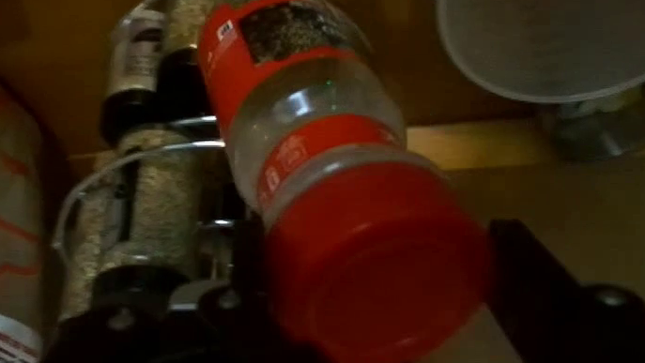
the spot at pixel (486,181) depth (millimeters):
549
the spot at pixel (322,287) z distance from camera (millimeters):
151
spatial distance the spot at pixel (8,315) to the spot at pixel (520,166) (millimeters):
386
